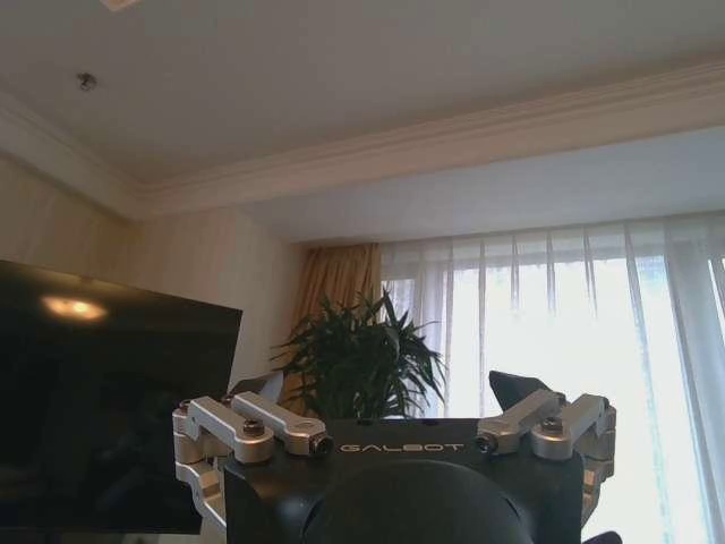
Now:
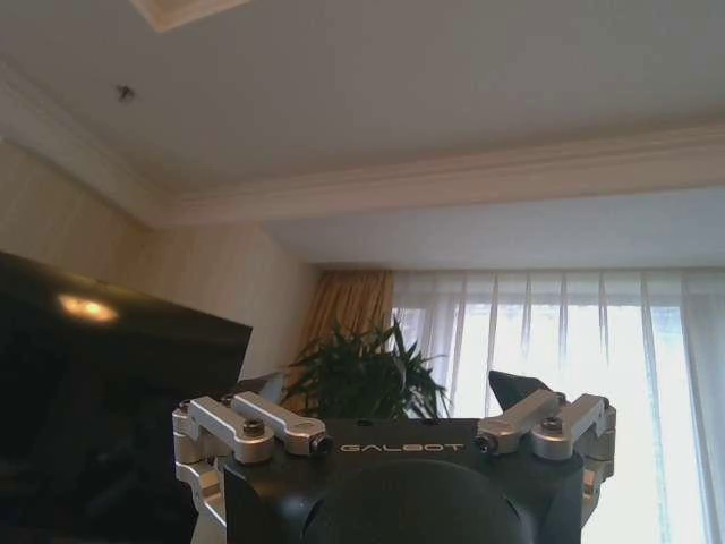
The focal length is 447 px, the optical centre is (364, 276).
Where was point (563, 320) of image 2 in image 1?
[551, 278]
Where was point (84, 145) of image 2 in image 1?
[50, 139]
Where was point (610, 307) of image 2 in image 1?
[595, 262]
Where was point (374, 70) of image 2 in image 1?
[342, 37]
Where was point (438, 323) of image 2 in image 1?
[428, 291]
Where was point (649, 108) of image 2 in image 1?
[623, 55]
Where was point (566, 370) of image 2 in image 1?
[558, 328]
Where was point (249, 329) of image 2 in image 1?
[239, 312]
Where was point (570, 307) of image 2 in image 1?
[557, 265]
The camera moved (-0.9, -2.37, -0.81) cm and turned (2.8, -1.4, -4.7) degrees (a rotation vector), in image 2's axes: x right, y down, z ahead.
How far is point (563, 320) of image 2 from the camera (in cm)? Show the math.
In image 1: (551, 278)
Lens distortion: small
With the camera's turn undone = (551, 278) rotated by (-2.8, 1.4, 4.7) degrees = (563, 316)
Disparity in y = 316 − 320 = -4 px, too small to triangulate
Depth ≈ 239.3 cm
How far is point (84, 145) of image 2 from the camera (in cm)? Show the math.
In image 1: (50, 139)
Lens distortion: small
With the camera's turn undone = (50, 139) rotated by (-2.8, 1.4, 4.7) degrees = (81, 141)
Disparity in y = 141 − 145 = -4 px, too small to triangulate
Depth ≈ 230.3 cm
